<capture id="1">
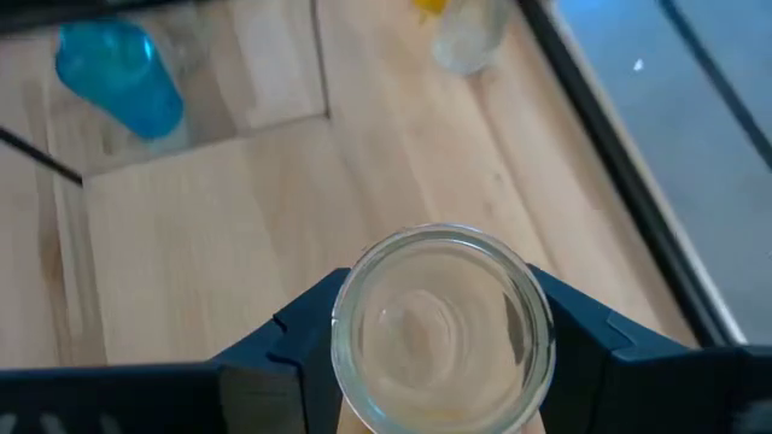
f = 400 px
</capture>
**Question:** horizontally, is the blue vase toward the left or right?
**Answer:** left

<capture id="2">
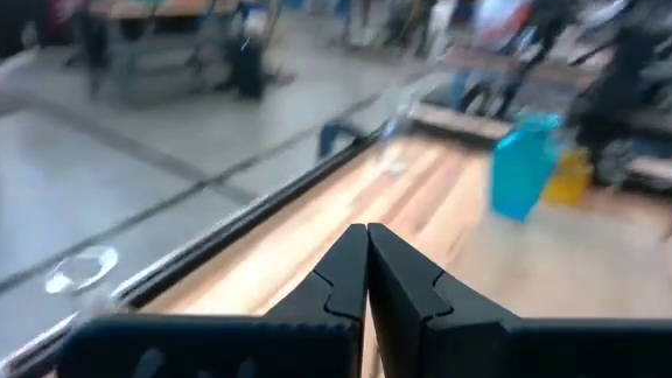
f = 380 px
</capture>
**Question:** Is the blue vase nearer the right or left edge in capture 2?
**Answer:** right

